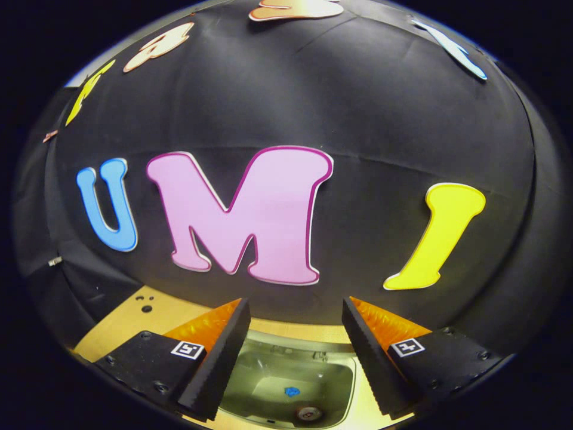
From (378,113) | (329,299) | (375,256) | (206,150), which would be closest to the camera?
(378,113)

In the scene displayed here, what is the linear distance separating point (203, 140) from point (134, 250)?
1.429ft

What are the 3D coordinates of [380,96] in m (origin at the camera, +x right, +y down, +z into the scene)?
(0.135, -0.201, 0.205)

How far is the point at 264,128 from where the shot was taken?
10.04 inches

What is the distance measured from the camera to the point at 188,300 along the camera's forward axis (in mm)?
593

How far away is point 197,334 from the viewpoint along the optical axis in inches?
3.19

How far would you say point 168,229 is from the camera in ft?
1.182

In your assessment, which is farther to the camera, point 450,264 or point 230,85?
point 450,264

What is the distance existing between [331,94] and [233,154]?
0.182 metres

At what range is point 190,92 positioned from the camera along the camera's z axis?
236 mm

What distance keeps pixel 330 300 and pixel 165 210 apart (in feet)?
1.412

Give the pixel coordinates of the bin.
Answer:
[282, 383]

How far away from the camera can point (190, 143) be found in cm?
27.6

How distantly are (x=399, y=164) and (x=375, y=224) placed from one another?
118 millimetres

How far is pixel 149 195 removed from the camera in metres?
0.328

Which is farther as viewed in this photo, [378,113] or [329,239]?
[329,239]

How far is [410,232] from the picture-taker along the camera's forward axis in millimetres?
287

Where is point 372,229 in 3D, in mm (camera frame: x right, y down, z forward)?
(144, 26, 297)
